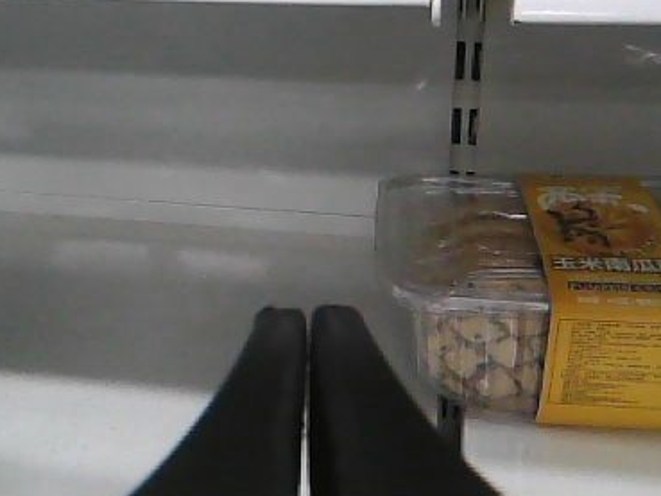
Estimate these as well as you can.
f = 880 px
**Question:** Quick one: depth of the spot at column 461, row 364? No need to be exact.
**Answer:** The depth is 49 centimetres.

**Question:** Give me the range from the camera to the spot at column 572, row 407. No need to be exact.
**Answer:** Roughly 48 centimetres.

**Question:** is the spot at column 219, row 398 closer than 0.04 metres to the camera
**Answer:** No.

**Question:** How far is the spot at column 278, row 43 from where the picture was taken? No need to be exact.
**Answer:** It's about 63 centimetres away.

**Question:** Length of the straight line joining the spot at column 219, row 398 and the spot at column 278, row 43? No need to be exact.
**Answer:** Best guess: 56 centimetres.

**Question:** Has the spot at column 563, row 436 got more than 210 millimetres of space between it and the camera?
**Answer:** Yes.

